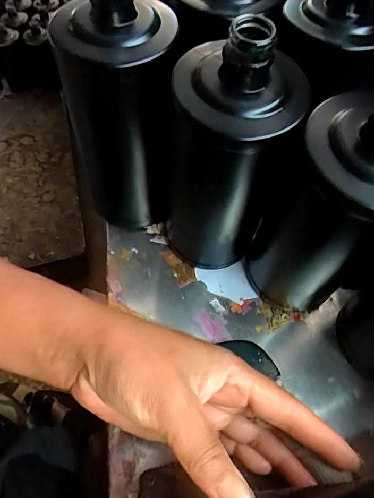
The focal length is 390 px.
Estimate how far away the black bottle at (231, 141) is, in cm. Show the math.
Opposite edges: (243, 14), (235, 263)
Actual size ≈ 17.6 cm
Size in the image = sqrt((243 - 235)^2 + (263 - 14)^2) = 249 px
Depth = focal length * actual size / size in the image = 390 * 17.6 / 249 = 27.6 cm
